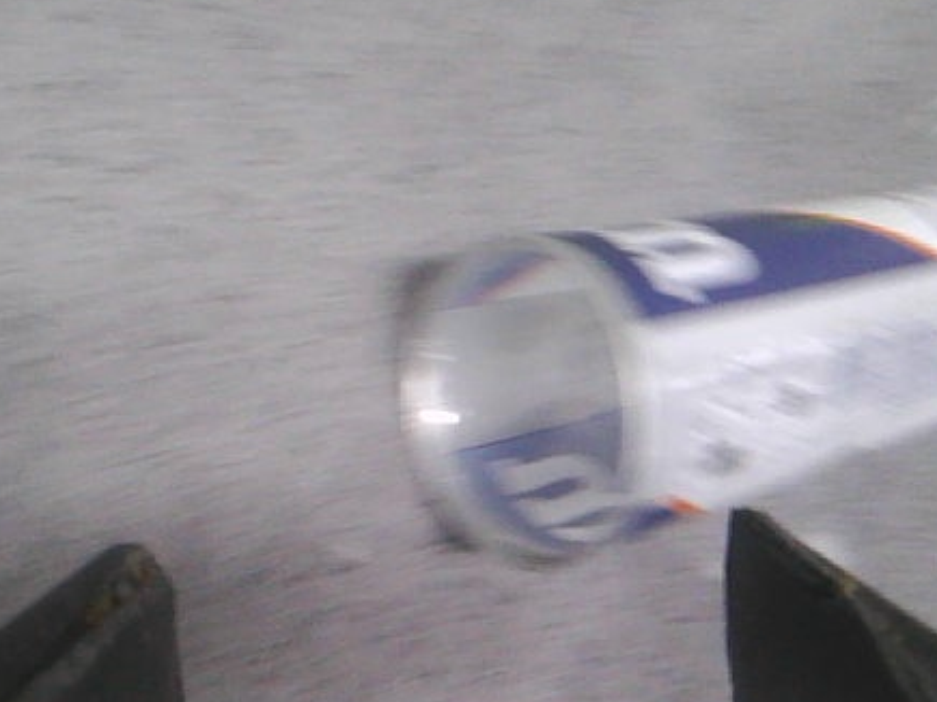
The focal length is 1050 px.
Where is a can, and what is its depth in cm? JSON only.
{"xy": [694, 334], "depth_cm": 21.9}
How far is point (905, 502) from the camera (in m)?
0.36
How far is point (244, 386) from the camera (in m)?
0.24
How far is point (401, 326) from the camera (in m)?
0.27
